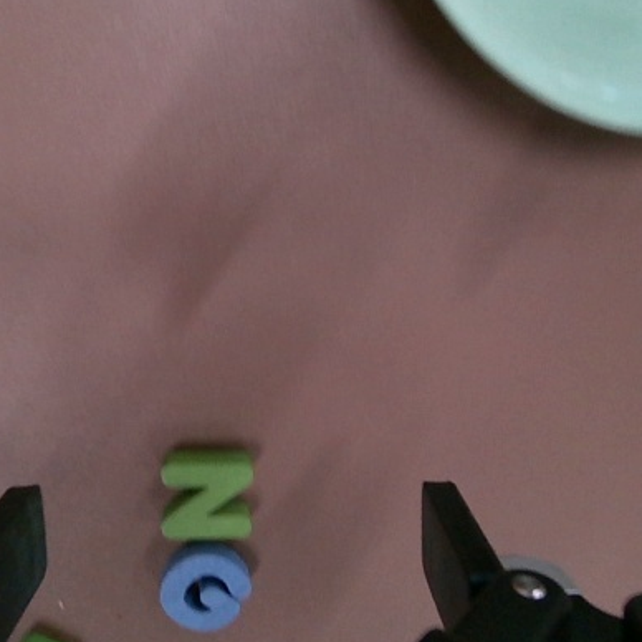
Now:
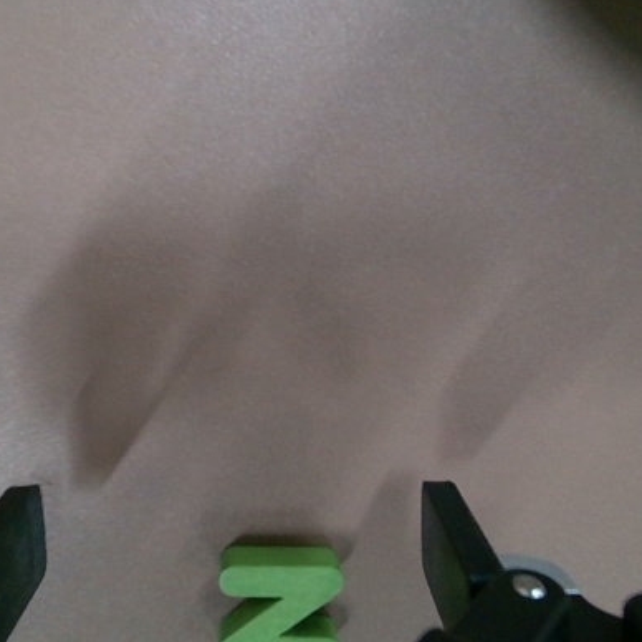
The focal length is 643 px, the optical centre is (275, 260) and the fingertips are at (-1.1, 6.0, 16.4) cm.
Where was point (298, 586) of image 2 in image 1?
[220, 479]
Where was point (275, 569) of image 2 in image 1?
[203, 467]
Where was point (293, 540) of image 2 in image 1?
[217, 444]
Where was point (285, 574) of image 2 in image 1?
[210, 470]
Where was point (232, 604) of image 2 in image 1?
[171, 495]
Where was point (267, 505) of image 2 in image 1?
[197, 420]
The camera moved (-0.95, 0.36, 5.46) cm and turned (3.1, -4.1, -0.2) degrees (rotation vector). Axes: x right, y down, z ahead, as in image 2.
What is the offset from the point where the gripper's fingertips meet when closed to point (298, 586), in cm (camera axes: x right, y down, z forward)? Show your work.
Match in image 1: (220, 479)
Lens distortion: small
Without the rotation = (220, 479) rotated by (-3.1, 4.1, 0.2) degrees = (265, 518)
Shift in y = 518 - 586 = -68 px
Pixels from centre = 518 - 260 = 258 px
Depth = (focal length * move down - pixels from centre * move ahead) / shift = (643 * 0.36 - 258 * 5.46) / (-68) = (231.48 - 1408.68) / (-68) = -1177.2 / (-68) = 17.3 cm
Right of the camera = (x - centre x) * depth / focal length = (298 - 275) * 17.3 / 643 = 0.6 cm
Down from the camera = (y - centre y) * depth / focal length = (586 - 260) * 17.3 / 643 = 8.8 cm
Offset = (right, down, depth) - fingertips = (0.6, 8.8, 17.3) - (-1.1, 6.0, 16.4) = (1.7, 2.8, 0.9) cm
Between the fingers? no
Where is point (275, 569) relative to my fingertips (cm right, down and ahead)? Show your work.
Match in image 1: (203, 467)
Lens distortion: small
Without the rotation = (203, 467) rotated by (-3.1, 4.1, 0.2) degrees = (248, 505)
Shift in y = 505 - 569 = -64 px
Pixels from centre = 505 - 260 = 245 px
Depth = (focal length * move down - pixels from centre * move ahead) / shift = (643 * 0.36 - 245 * 5.46) / (-64) = (231.48 - 1337.7) / (-64) = -1106.22 / (-64) = 17.3 cm
Right of the camera = (x - centre x) * depth / focal length = (275 - 275) * 17.3 / 643 = 0.0 cm
Down from the camera = (y - centre y) * depth / focal length = (569 - 260) * 17.3 / 643 = 8.3 cm
Offset = (right, down, depth) - fingertips = (0.0, 8.3, 17.3) - (-1.1, 6.0, 16.4) = (1.1, 2.3, 0.9) cm
Between the fingers? no
